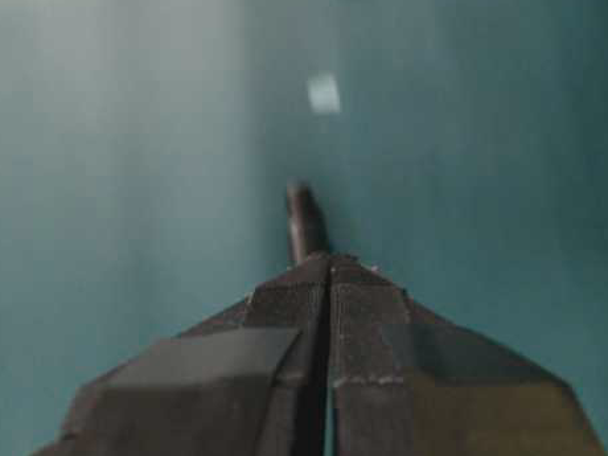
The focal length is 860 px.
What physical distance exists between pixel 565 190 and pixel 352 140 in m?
0.09

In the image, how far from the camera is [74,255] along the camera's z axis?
0.36 m

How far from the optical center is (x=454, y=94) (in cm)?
36.3

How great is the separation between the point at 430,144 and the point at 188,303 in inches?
4.73

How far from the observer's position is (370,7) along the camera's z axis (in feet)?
1.23

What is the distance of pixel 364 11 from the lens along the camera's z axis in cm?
37.5

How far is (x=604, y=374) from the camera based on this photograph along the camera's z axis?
327mm

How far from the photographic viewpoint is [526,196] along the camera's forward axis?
0.35 m

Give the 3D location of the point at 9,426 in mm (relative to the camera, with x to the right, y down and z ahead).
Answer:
(-117, 79, 346)

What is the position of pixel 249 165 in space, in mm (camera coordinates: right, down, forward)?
(-23, -26, 366)

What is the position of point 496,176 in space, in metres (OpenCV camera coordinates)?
(0.080, -0.021, 0.354)

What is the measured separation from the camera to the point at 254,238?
35.7 centimetres

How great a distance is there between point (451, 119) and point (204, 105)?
0.11 metres

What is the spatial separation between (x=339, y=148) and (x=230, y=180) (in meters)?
0.05

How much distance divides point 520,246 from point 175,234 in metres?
0.14

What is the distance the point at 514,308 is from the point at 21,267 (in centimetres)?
20.4

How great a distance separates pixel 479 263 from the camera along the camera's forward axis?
0.34 meters

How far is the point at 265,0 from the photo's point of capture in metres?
0.38
